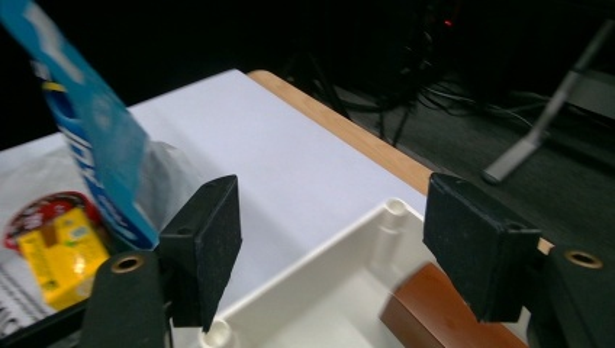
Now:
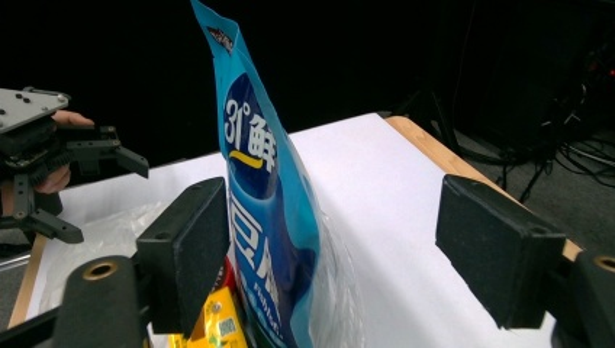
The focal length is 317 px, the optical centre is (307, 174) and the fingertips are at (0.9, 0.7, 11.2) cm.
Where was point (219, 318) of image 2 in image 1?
[71, 227]
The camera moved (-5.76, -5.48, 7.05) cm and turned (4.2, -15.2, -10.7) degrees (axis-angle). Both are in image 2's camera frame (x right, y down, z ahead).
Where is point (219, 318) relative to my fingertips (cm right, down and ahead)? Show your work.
Match in image 1: (71, 227)
Lens distortion: small
Without the rotation = (71, 227) rotated by (-4.2, 15.2, 10.7) degrees = (174, 210)
Shift in y = 210 − 318 = -108 px
Pixels from centre = 210 − 174 = 36 px
Depth = (focal length × move down − pixels from centre × move ahead) / shift = (317 × (-5.48) − 36 × 7.05) / (-108) = (-1737.16 − 253.8) / (-108) = -1990.96 / (-108) = 18.4 cm
Right of the camera = (x − centre x) × depth / focal length = (219 − 307) × 18.4 / 317 = -5.1 cm
Down from the camera = (y − centre y) × depth / focal length = (318 − 174) × 18.4 / 317 = 8.4 cm
Offset = (right, down, depth) − fingertips = (-5.1, 8.4, 18.4) − (0.9, 0.7, 11.2) = (-6.0, 7.7, 7.2) cm
If I closed now, would that point be between the fingertips? no
